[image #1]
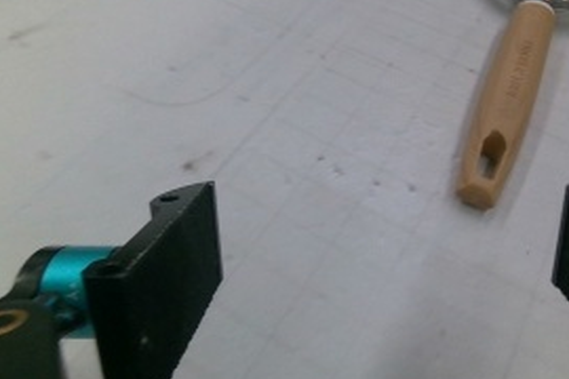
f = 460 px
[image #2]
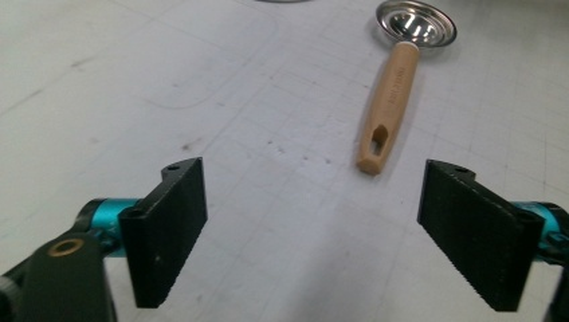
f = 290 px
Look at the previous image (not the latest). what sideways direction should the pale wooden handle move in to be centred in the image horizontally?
left
